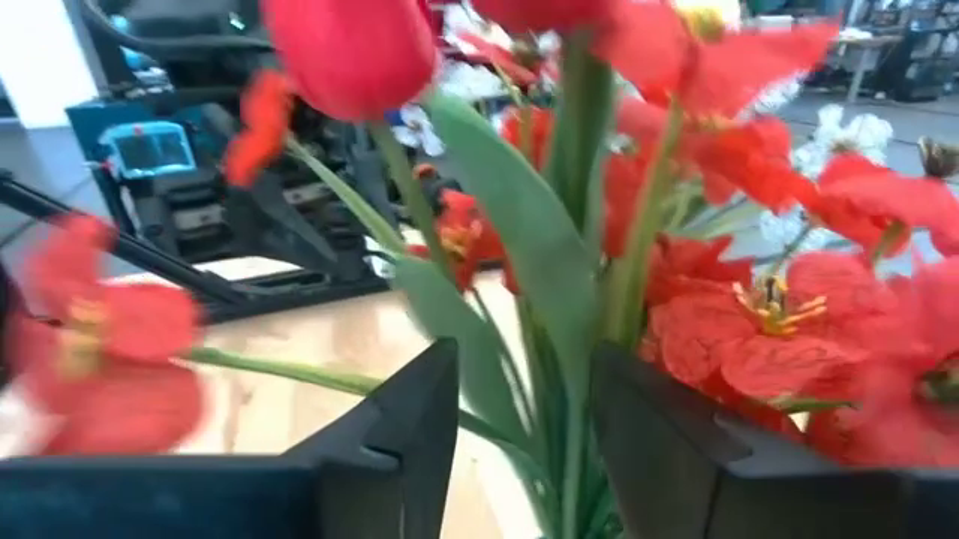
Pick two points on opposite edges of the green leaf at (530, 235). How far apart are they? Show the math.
Physical size ≈ 1.5 cm
Endpoints: (507, 248), (568, 216)
Size in the image = sqrt((568 - 507)^2 + (248 - 216)^2) = 69 px
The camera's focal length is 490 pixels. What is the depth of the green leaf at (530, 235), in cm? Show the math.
Depth = focal length * physical size / size in the image = 490 * 1.5 / 69 = 10.7 cm
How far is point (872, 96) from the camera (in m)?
5.062
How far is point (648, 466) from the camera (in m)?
0.076
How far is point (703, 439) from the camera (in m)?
0.063
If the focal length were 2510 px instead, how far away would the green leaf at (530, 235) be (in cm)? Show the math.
Depth = focal length * physical size / size in the image = 2510 * 1.5 / 69 = 54.6 cm
